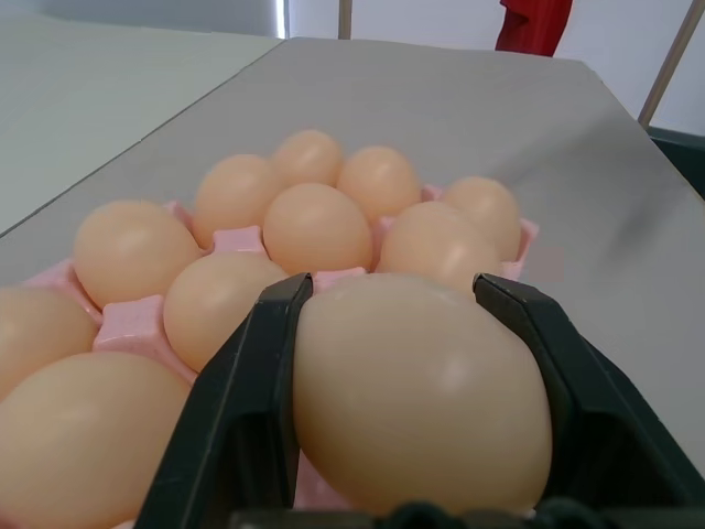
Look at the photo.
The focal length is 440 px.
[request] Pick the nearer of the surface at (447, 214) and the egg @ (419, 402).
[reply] The egg @ (419, 402)
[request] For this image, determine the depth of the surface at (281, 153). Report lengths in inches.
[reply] 7.9 in
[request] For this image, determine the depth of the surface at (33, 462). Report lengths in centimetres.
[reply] 8.1 cm
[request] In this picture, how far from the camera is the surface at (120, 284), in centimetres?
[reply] 13.1 cm
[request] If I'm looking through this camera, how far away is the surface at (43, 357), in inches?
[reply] 4.1 in
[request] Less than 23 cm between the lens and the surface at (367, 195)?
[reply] Yes
